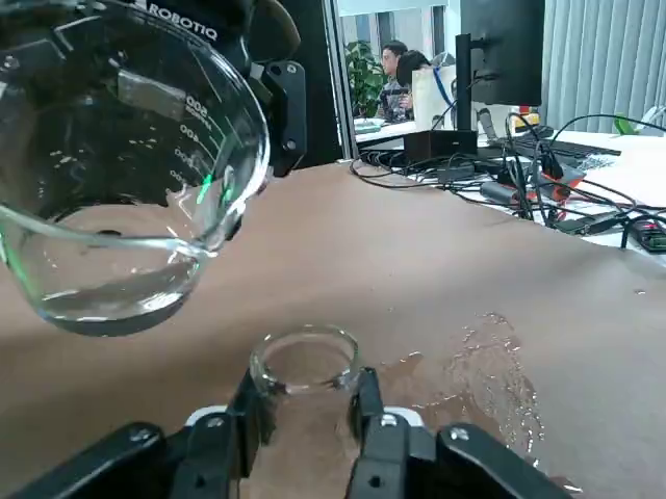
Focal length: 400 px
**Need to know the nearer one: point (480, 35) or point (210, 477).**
Point (210, 477).

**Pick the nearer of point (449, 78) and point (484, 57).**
Point (484, 57).

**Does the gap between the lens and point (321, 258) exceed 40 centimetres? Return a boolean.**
True

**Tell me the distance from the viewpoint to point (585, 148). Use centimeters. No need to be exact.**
Approx. 97 centimetres.

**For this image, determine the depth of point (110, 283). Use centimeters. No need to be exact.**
Approx. 16 centimetres.

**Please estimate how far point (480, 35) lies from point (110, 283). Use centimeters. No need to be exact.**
Approx. 124 centimetres.

